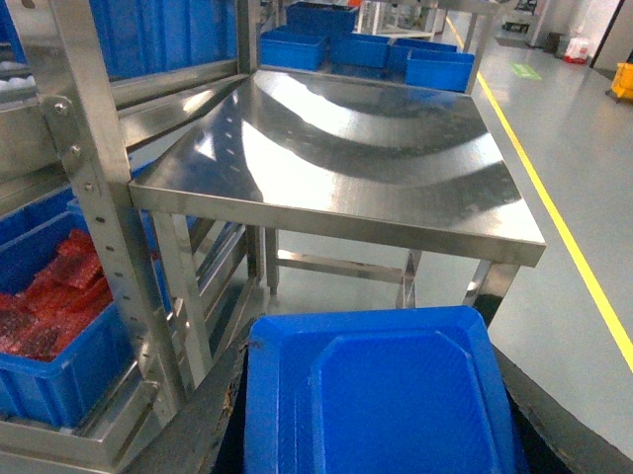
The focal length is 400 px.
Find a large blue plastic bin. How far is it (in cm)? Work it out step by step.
Location: (368, 392)
Opposite edges: (247, 390), (503, 390)
Size in the image = 503 - 247 = 256 px
Real size ≈ 4.5 cm
Depth = focal length · real size / size in the image = 400 · 4.5 / 256 = 7.0 cm
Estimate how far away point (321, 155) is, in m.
0.663
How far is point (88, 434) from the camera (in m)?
0.688
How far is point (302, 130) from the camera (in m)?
0.746
